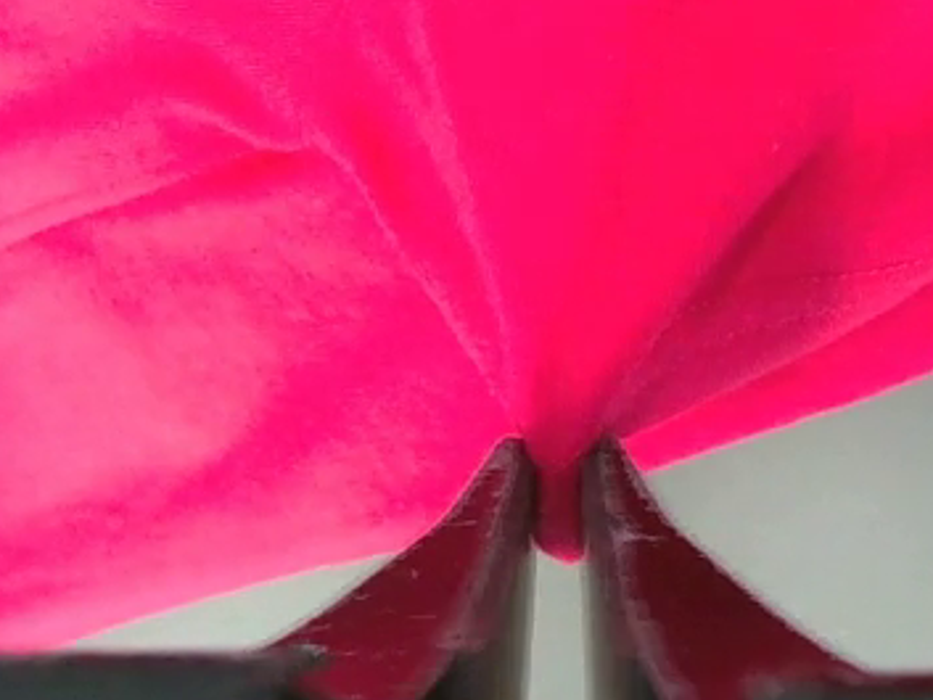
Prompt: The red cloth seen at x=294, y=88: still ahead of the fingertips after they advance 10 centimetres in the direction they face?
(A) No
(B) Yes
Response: (A) No

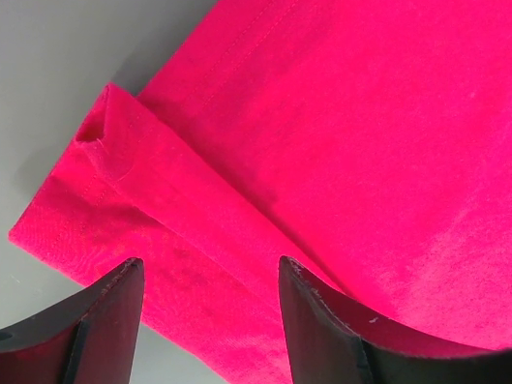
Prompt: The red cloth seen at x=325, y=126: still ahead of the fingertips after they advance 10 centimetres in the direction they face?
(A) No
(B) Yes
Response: (A) No

